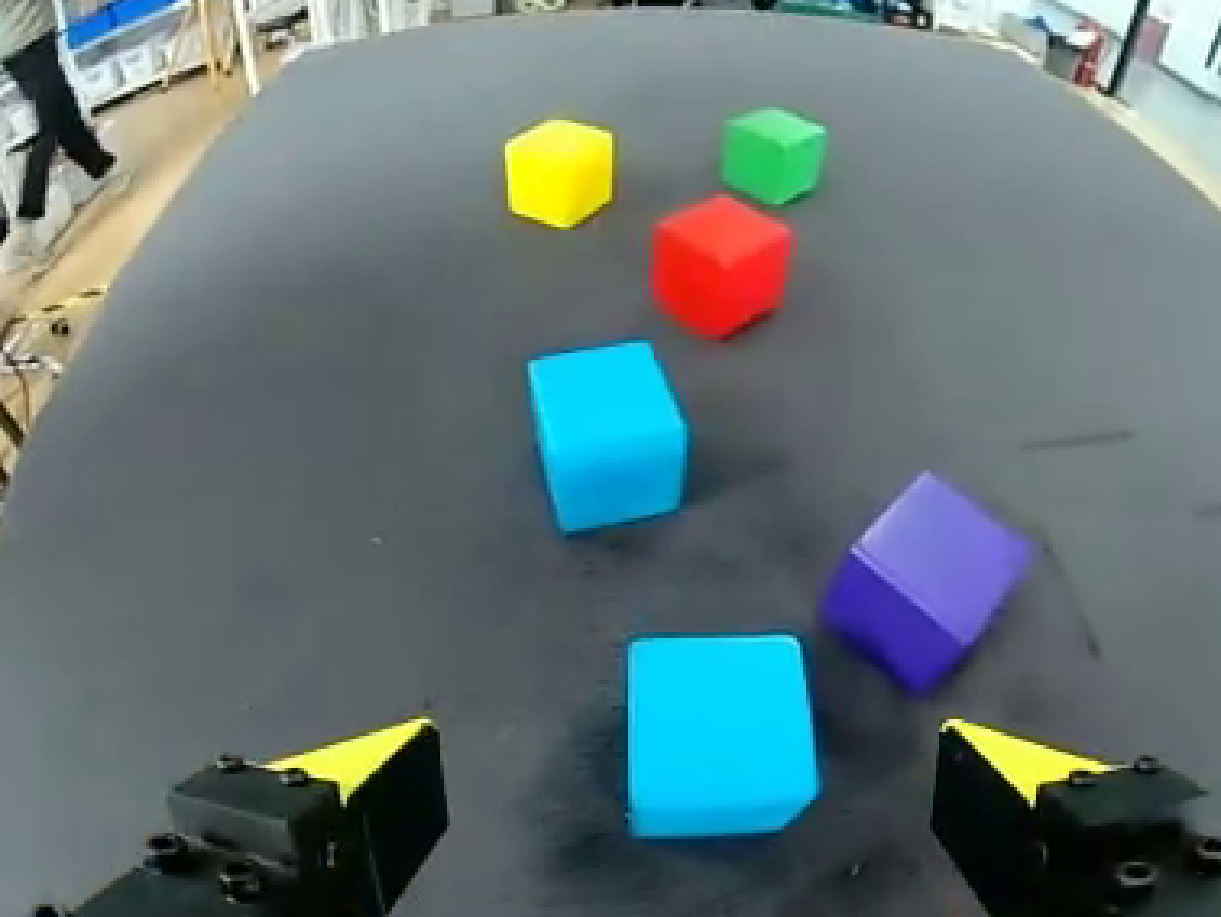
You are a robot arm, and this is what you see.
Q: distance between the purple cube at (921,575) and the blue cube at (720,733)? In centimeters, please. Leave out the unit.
5.1
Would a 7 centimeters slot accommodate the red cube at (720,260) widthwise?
yes
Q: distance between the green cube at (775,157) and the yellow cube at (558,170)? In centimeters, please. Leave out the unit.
8.5
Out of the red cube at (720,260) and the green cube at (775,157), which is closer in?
red cube
